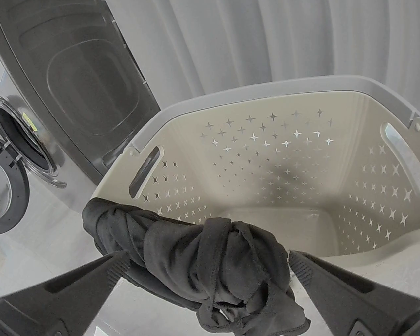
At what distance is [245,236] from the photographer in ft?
0.400

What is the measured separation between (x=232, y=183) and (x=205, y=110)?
0.209 meters

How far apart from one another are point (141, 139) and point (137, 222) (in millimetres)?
173

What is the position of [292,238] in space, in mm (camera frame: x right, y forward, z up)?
(216, 405, -183)

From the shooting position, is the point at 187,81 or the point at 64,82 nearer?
the point at 64,82

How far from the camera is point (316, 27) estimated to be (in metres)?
0.342

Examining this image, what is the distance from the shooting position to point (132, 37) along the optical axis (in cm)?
46.9

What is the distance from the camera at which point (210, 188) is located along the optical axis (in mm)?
451

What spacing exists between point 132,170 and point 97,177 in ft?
0.761

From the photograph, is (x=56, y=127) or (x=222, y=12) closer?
(x=56, y=127)

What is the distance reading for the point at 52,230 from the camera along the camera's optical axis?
0.750 m

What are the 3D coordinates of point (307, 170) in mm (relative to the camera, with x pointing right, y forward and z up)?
(210, 343, -6)

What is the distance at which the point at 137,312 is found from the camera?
1.198 ft

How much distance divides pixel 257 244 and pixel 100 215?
0.467 ft

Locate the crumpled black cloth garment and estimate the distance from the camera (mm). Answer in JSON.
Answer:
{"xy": [184, 254], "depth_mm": 124}

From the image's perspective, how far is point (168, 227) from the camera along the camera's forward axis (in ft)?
0.468

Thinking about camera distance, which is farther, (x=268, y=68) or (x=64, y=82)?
(x=268, y=68)

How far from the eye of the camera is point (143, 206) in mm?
265
